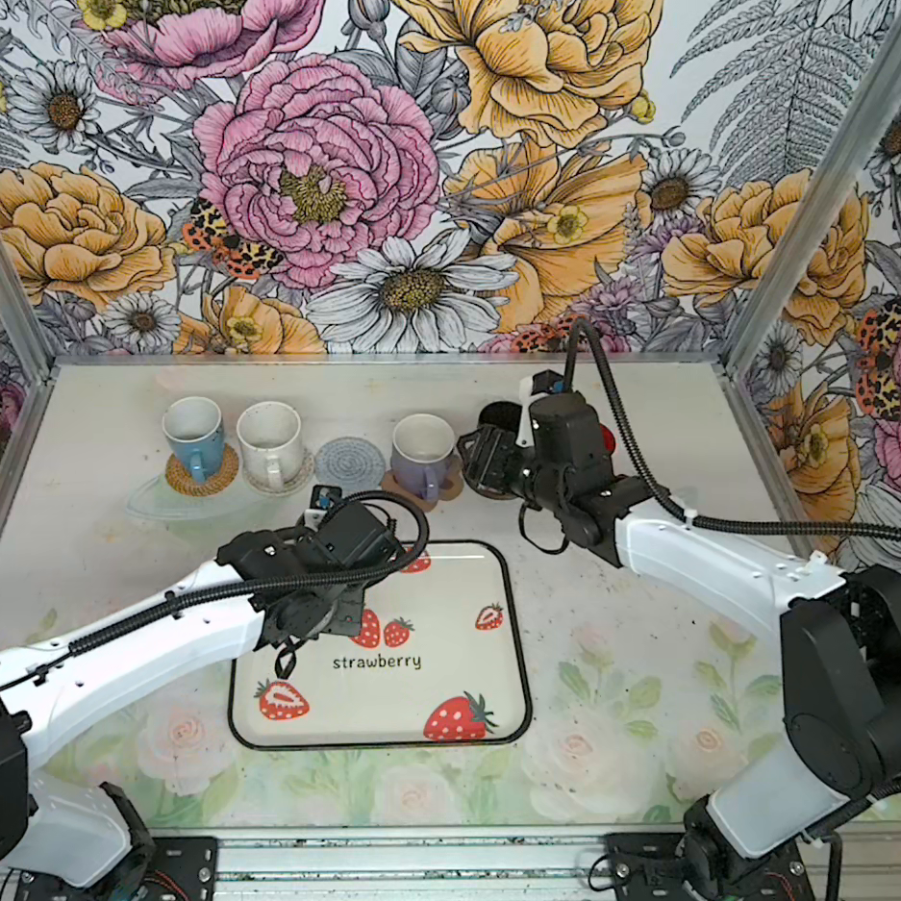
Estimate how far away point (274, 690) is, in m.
0.878
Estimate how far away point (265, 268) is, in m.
1.155
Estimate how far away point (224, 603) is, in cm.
53.0
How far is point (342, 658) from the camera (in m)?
0.901
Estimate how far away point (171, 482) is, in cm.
107.8
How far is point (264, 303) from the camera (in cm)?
120.3
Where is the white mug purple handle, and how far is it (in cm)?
(422, 444), 108.5 cm
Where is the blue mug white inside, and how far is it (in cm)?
(192, 426), 105.9 cm
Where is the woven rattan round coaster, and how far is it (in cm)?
(216, 484), 107.7 cm
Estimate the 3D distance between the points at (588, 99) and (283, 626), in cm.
78.9
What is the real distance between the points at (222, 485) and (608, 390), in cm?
61.7
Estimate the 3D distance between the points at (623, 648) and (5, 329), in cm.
104.4
